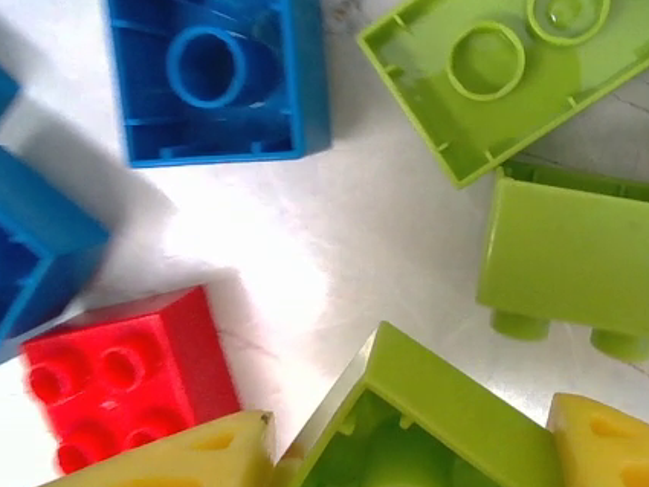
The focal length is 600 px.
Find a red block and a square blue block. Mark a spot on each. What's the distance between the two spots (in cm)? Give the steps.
Red block: at (129, 374), depth ≈ 11.3 cm
Square blue block: at (203, 104), depth ≈ 9.9 cm
Difference in the image plane ≈ 5.2 cm
Depth difference = 11.3 - 9.9 = 1.4 cm
Distance = √(difference in the image plane² + depth difference²) = √(5.2² + 1.4²) = 5.4 cm
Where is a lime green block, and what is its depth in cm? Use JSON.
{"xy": [417, 477], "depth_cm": 7.9}
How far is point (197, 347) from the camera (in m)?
0.121
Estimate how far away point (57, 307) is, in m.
0.126
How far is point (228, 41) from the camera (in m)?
0.096
